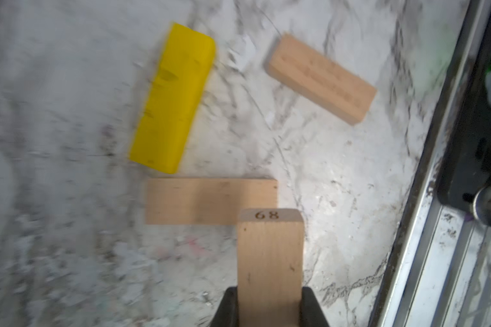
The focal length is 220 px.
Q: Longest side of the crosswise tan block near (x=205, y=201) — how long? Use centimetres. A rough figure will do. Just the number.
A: 9
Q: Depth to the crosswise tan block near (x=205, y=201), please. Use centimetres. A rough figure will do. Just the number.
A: 15
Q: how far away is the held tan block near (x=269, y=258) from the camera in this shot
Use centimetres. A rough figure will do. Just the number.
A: 8
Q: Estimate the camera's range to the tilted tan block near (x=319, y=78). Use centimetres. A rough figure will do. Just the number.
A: 15
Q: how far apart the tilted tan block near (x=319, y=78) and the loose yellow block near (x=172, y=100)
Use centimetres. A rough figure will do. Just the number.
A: 10
